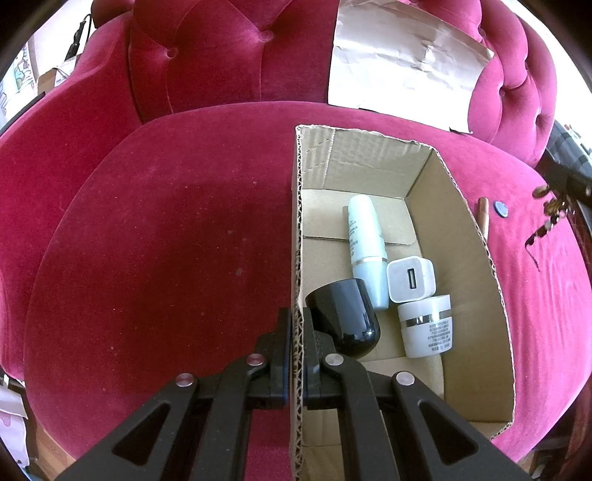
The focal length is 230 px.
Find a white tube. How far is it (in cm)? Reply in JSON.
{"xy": [366, 242], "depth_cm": 15.2}
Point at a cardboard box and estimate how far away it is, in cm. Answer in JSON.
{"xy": [426, 218], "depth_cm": 16.8}
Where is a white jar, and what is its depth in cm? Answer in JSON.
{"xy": [426, 319], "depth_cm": 11.8}
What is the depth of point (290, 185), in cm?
21.2
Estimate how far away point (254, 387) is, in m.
0.069
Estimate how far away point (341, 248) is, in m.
0.175
